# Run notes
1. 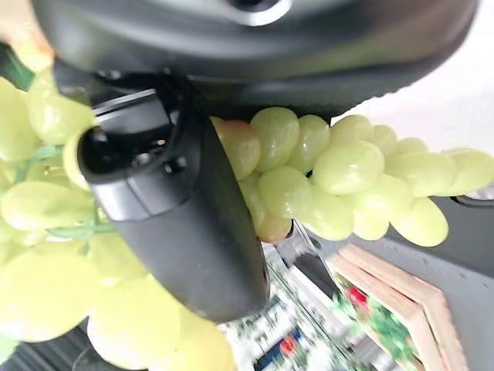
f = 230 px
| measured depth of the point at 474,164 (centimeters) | 10.0 |
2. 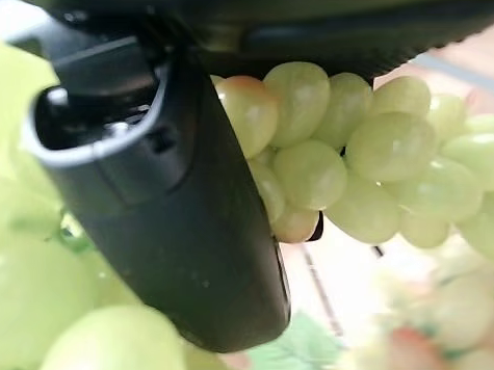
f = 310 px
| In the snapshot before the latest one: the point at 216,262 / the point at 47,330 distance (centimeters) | 5.9 |
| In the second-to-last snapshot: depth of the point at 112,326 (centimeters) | 7.2 |
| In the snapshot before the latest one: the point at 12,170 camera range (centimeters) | 7.8 |
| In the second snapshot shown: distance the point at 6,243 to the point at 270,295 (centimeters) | 6.1 |
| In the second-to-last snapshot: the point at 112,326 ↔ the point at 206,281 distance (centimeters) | 3.3 |
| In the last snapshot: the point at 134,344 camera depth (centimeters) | 6.4 |
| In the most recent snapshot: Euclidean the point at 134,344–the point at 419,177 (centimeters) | 8.3 |
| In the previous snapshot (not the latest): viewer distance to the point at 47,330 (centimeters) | 7.2 |
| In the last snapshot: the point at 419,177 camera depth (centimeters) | 8.8 |
